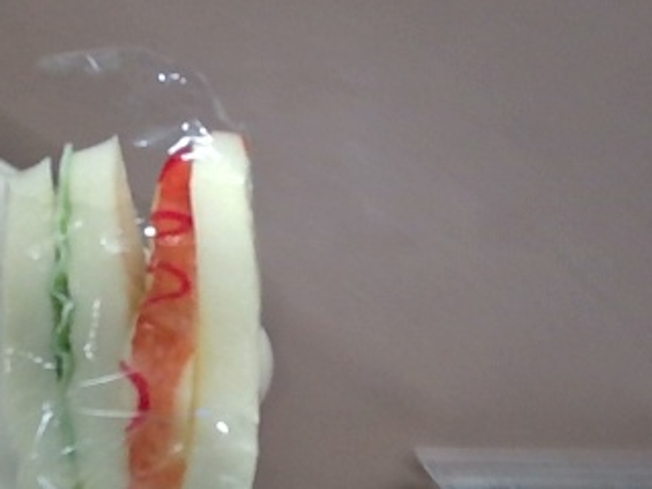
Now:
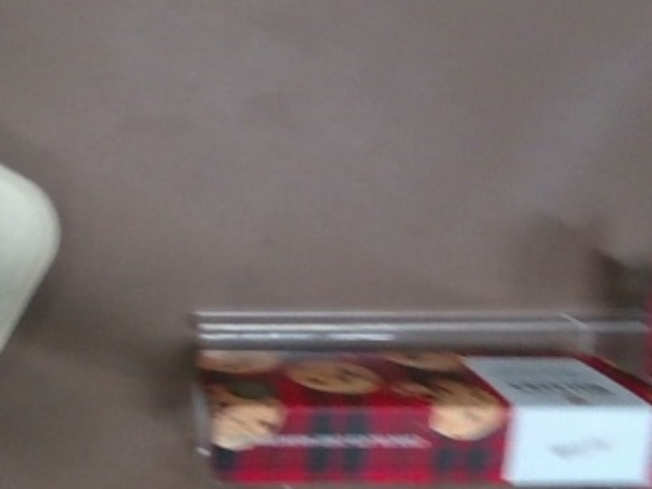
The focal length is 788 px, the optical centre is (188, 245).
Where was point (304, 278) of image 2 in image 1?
[547, 417]
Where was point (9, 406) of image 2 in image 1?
out of view
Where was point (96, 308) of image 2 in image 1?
[306, 447]
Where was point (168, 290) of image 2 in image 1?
[388, 428]
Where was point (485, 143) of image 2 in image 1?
out of view
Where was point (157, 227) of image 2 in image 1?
[379, 355]
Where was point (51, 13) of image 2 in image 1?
[267, 114]
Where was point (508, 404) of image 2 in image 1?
out of view
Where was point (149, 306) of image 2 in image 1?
[366, 446]
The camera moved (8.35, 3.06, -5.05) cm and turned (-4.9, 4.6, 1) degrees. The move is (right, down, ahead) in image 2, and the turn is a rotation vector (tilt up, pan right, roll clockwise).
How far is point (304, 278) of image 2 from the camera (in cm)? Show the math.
Same point in image 1: (547, 417)
Lens distortion: small
With the camera's turn undone = (547, 417) rotated by (4.9, -4.6, -1) degrees = (471, 338)
Disparity in x = 471 - 304 = 167 px
Pixels from centre = 471 - 188 = 283 px
Depth = (focal length * move right - pixels from centre * move ahead) / disparity = (788 * 8.35 - 283 * (-5.05)) / 167 = (6579.8 - (-1429.15)) / 167 = 8008.95 / 167 = 48.0 cm
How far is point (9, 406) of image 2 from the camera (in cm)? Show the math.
Same point in image 1: out of view, so can't triangulate
Estimated depth ≈ 47.1 cm
